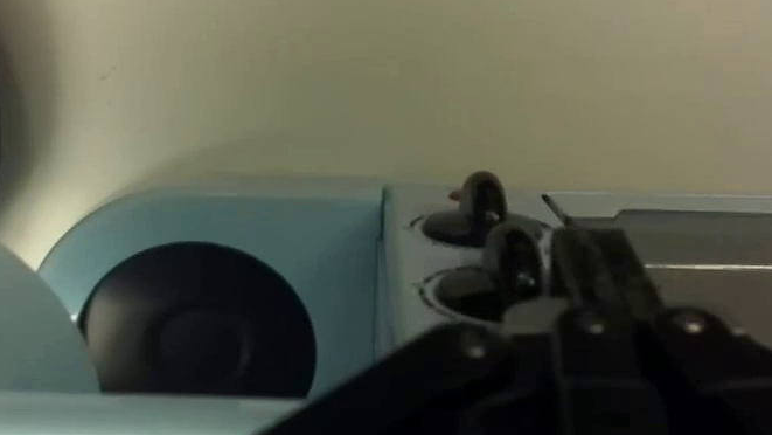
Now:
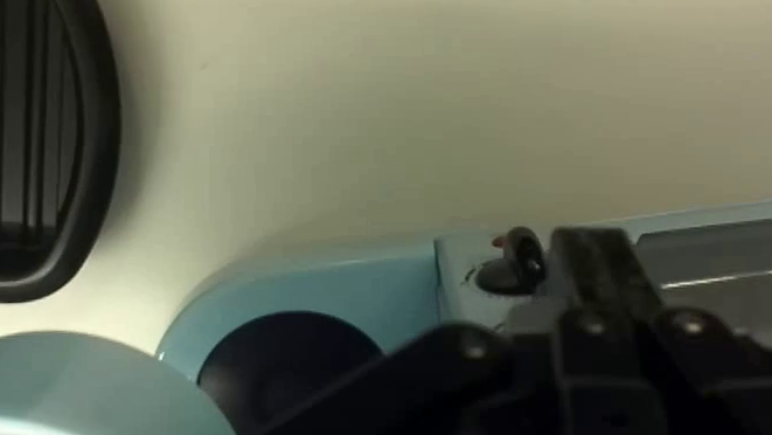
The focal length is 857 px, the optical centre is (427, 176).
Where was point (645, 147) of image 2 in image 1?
[602, 185]
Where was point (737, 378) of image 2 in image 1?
on the gripper
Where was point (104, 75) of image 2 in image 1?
out of view
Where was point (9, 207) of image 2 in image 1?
out of view
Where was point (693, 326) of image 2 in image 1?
on the gripper
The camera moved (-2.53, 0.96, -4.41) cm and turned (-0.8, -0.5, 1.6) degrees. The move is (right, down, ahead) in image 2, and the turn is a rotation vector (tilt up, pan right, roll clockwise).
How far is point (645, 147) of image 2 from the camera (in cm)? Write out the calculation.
In image 1: (602, 185)
Lens distortion: small
With the camera's turn undone = (602, 185) rotated by (0.8, 0.5, -1.6) degrees = (610, 168)
Disparity in x = 610 - 645 = -35 px
Pixels from centre = 610 - 427 = 183 px
Depth = (focal length * move right - pixels from centre * move ahead) / disparity = (857 * (-2.53) - 183 * (-4.41)) / (-35) = (-2168.21 - (-807.03)) / (-35) = -1361.18 / (-35) = 38.9 cm
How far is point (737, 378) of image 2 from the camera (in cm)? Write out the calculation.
In image 1: it moves with the camera, so can't triangulate
Depth: about 10.8 cm
